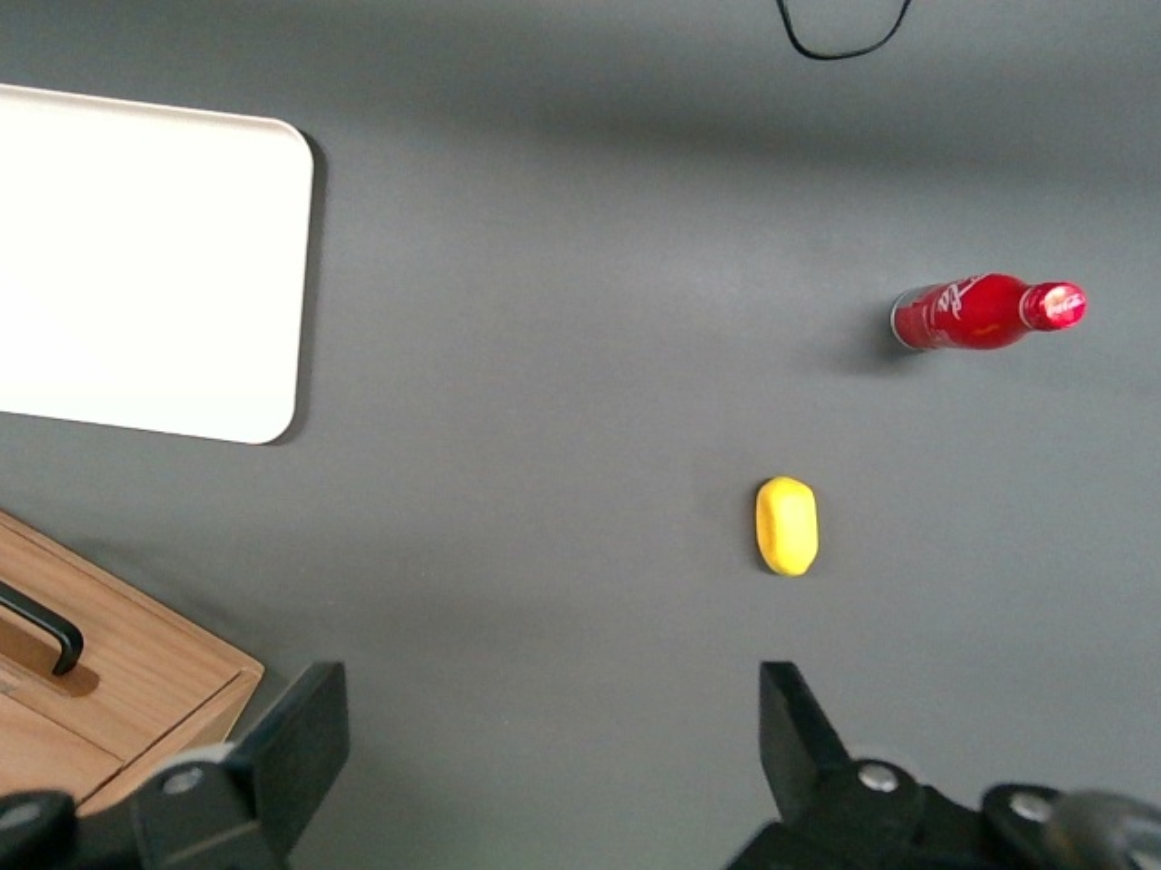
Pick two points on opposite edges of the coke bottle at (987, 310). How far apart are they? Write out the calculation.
Real size: about 5.0 cm
Edges: (987, 274), (989, 348)
Size in the image = sqrt((989 - 987)^2 + (348 - 274)^2) = 74 px
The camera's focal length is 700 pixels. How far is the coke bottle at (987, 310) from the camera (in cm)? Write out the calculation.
Depth = focal length * real size / size in the image = 700 * 5.0 / 74 = 47.3 cm
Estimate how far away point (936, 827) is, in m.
0.091
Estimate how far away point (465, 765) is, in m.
0.625
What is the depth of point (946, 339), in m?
0.505
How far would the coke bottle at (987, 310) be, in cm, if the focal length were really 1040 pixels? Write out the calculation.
Depth = focal length * real size / size in the image = 1040 * 5.0 / 74 = 70.3 cm
